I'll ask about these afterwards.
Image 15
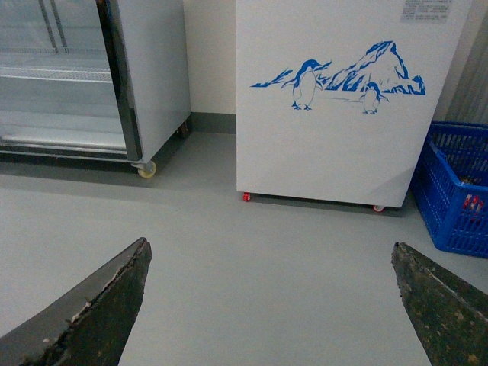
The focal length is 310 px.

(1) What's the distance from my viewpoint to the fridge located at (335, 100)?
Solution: 74 cm
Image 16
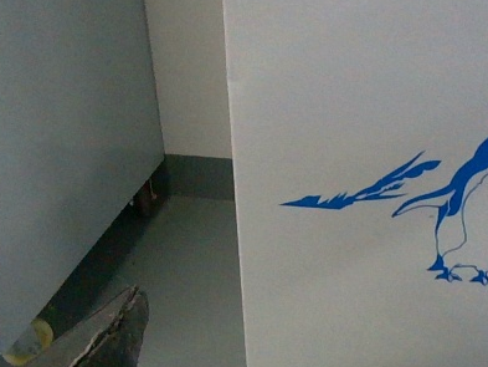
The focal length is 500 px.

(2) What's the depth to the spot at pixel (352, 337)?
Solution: 39 cm
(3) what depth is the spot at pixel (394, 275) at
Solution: 35 cm
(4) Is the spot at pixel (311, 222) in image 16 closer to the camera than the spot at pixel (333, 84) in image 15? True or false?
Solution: true
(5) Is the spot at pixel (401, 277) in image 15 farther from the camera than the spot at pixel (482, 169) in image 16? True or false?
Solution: false
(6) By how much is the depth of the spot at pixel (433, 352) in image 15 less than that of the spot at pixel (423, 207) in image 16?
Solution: 23 cm
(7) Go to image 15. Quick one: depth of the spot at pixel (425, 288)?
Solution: 8 cm
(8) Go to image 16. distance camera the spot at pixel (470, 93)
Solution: 27 cm
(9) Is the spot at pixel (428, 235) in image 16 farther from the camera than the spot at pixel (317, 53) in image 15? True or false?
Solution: false
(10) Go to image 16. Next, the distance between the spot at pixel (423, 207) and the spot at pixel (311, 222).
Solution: 8 cm
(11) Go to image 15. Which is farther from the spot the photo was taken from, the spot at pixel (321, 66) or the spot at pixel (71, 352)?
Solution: the spot at pixel (321, 66)
